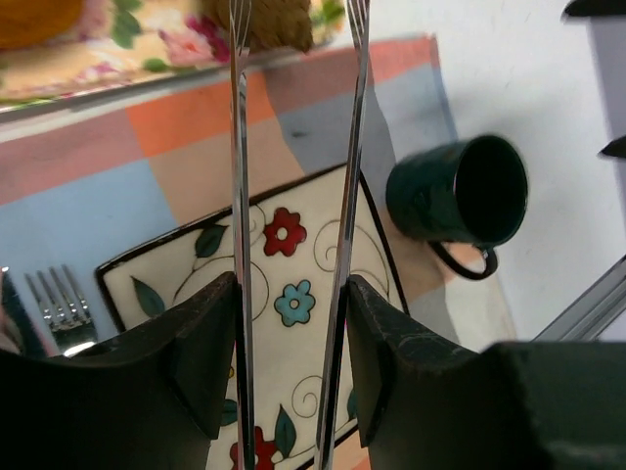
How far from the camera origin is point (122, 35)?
25.1cm

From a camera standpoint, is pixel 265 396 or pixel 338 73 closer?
pixel 265 396

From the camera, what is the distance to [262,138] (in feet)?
0.971

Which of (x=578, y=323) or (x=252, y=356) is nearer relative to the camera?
(x=252, y=356)

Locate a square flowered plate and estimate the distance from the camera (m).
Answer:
[285, 255], 0.301 m

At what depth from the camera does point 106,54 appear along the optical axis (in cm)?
24.7

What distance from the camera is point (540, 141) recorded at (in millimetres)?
459

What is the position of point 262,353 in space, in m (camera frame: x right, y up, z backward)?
(-0.033, -0.089, -0.296)

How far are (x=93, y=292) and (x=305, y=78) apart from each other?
0.733 feet

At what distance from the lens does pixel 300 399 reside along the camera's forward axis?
0.313 metres

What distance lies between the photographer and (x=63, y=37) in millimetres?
236

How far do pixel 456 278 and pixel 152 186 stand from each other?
0.304 meters

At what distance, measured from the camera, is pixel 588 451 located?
0.093 feet

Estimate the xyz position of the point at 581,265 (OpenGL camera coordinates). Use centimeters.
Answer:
(37.0, -3.6, -50.9)

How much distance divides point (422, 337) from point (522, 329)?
17.63 inches

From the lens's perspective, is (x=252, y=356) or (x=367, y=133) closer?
(x=252, y=356)

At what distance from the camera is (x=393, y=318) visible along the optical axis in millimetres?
96

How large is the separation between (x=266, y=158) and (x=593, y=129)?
474 millimetres
